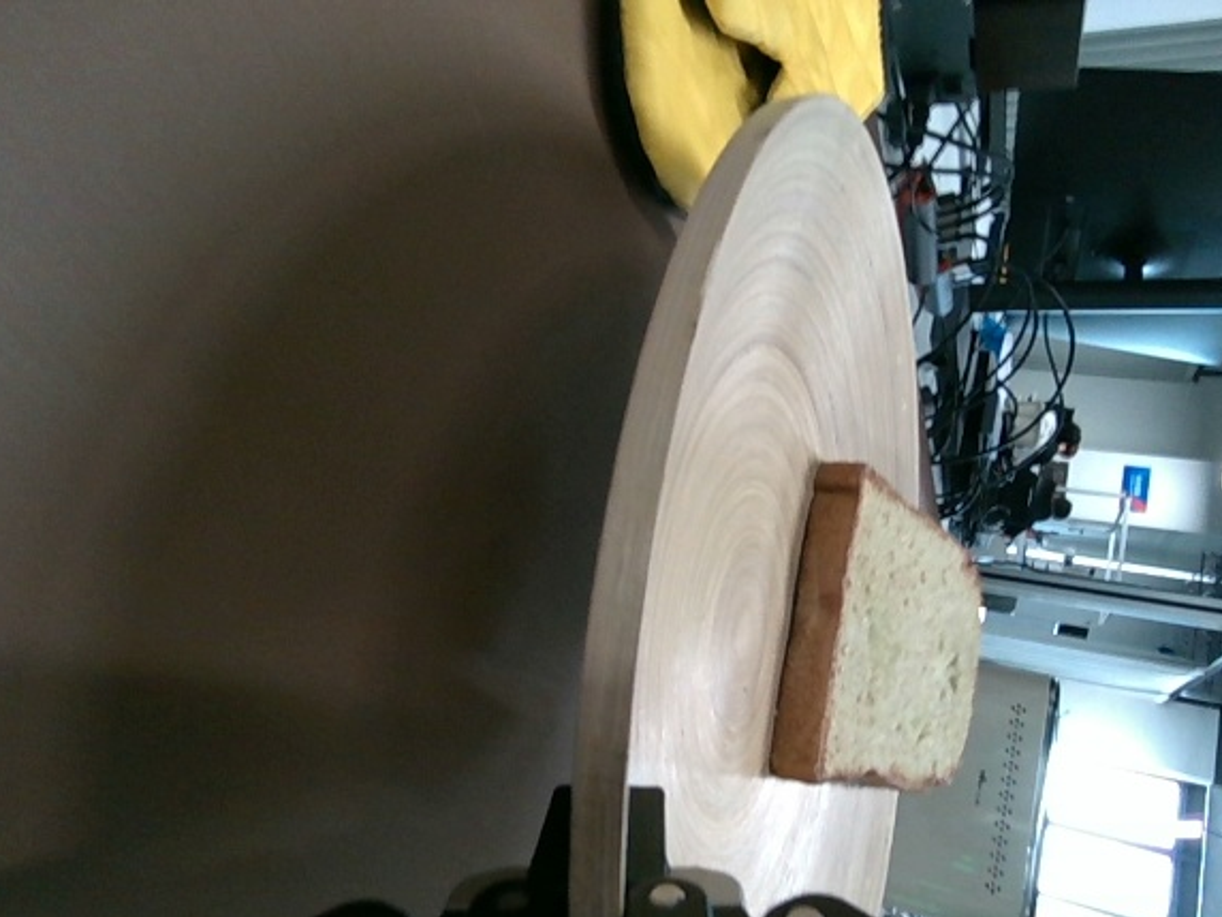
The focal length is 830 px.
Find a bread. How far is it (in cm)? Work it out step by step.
Position in the image: (881, 653)
Opposite edges: (864, 782), (902, 498)
Apparent span = √((902 − 864)² + (782 − 498)²) = 287 px
Actual span ≈ 10.6 cm
Distance from the camera = focal length × actual span ÷ apparent span = 830 × 10.6 ÷ 287 = 30.7 cm
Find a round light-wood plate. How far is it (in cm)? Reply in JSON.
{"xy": [776, 353], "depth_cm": 24.4}
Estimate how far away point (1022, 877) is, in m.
0.704
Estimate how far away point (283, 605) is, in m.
0.164
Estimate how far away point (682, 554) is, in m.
0.208
